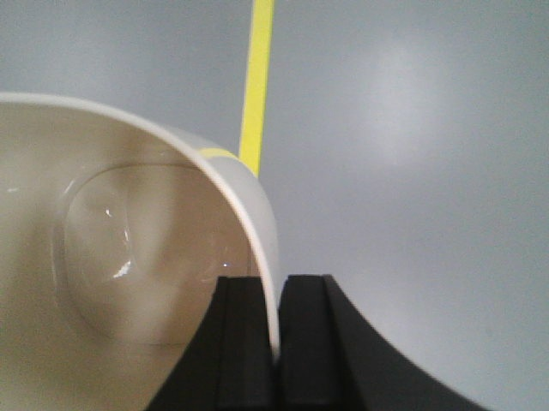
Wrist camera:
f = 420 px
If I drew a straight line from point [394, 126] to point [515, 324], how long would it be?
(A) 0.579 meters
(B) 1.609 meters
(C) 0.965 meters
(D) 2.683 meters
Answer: (A) 0.579 meters
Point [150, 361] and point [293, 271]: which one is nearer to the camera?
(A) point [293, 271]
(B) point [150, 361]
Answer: (B) point [150, 361]
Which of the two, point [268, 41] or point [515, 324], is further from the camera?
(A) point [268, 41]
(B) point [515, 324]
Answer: (A) point [268, 41]
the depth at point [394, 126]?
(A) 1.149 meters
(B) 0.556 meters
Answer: (A) 1.149 meters
